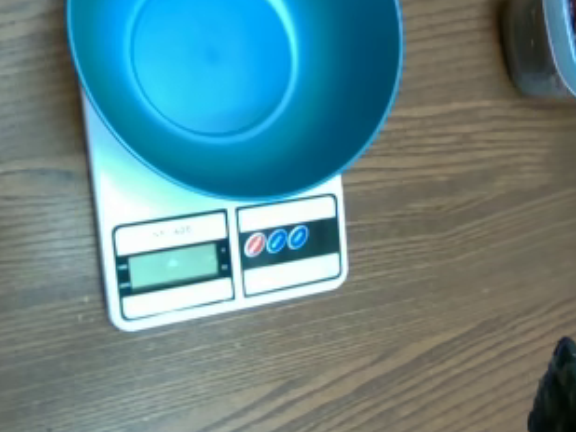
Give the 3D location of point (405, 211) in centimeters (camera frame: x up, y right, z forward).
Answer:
(0.4, 8.2, 43.4)

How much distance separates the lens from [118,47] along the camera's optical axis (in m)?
0.31

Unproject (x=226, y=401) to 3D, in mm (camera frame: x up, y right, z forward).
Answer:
(-114, -39, 383)

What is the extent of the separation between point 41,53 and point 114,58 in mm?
60

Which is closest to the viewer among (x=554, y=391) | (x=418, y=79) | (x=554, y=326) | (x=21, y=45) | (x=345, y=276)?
(x=554, y=391)

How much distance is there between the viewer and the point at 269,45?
352mm

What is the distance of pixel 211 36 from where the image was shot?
33.8 centimetres

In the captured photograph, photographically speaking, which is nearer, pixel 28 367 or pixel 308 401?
pixel 28 367

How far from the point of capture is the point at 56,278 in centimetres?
34.0

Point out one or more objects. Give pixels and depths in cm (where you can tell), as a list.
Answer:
- white scale [228, 252]: 36.3 cm
- empty blue bowl [233, 21]: 34.3 cm
- clear plastic tub [534, 40]

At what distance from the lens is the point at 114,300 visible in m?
0.34

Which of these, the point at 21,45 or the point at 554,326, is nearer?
the point at 21,45

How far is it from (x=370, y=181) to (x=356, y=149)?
0.12 metres

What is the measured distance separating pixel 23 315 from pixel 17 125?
0.11 meters

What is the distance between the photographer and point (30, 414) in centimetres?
33.7

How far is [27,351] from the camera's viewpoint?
13.19 inches

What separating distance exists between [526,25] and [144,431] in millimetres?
375

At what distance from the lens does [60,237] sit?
341 millimetres
